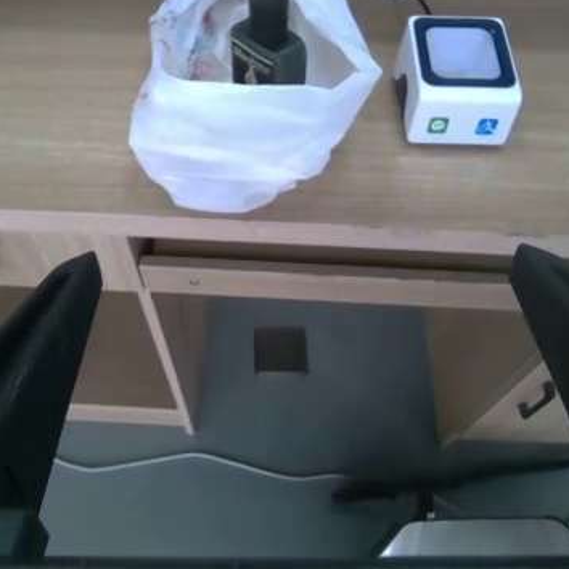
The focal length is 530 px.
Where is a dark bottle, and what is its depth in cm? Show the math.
Location: (270, 52)
Edge pixels: (232, 37), (299, 37)
Apparent size = 299 - 232 = 67 px
True size ≈ 5.4 cm
Distance = focal length × true size / apparent size = 530 × 5.4 / 67 = 42.7 cm
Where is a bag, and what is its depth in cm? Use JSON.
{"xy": [230, 140], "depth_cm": 37.7}
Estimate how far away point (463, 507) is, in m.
0.98
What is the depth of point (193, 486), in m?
0.99
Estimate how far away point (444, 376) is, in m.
1.01
